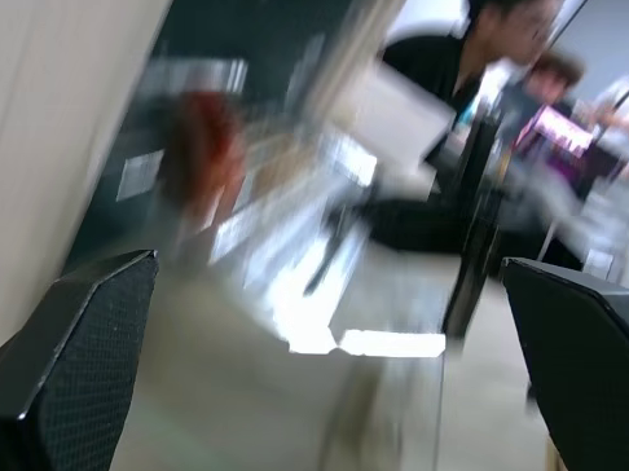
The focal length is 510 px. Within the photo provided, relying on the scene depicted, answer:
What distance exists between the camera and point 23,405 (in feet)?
0.185

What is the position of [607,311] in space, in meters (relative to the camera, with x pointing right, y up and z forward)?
(0.042, -0.011, 0.075)

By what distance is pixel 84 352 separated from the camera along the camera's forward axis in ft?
0.224

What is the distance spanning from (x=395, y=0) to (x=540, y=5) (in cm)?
78.0

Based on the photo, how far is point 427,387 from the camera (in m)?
0.352

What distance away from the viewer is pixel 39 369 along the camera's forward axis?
0.060m

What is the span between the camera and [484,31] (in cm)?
99.7

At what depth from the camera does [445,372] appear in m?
0.375

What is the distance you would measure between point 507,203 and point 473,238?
26mm

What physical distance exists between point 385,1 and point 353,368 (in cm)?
24.5

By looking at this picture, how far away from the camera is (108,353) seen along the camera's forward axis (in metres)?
0.075

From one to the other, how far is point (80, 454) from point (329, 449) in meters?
0.222

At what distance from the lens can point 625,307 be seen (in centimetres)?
7.5

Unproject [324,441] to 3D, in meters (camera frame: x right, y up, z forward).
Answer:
(0.005, -0.109, 0.269)

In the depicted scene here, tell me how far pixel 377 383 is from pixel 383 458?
5.3 cm

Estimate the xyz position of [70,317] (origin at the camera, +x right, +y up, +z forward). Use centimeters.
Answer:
(-3.3, -1.1, 6.8)

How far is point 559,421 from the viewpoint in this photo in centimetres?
8.3
